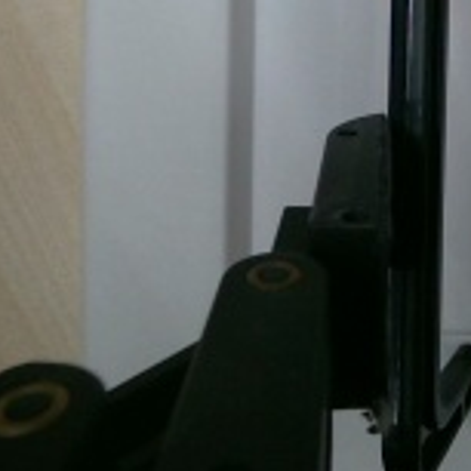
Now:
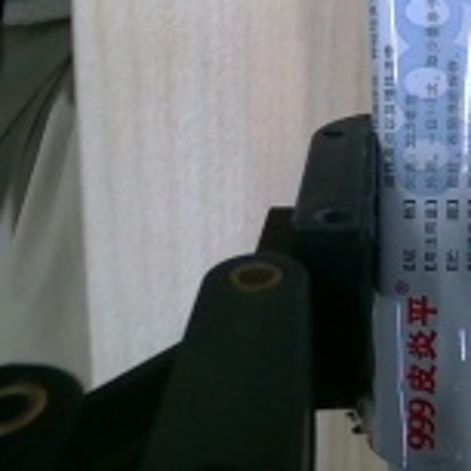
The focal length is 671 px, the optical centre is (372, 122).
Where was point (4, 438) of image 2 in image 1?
on the gripper
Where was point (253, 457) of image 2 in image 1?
on the gripper
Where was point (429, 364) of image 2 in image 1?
moved
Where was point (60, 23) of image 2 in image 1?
out of view
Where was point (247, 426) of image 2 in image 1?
on the gripper
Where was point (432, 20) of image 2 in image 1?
out of view
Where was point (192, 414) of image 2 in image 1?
on the gripper
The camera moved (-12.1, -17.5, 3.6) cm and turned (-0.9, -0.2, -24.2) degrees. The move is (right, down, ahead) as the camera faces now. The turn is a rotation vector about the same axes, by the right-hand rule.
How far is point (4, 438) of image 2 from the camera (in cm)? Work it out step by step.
In image 1: it moves with the camera, so can't triangulate
Depth ≈ 5.3 cm
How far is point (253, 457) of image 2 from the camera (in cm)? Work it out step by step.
In image 1: it moves with the camera, so can't triangulate
Depth ≈ 4.8 cm
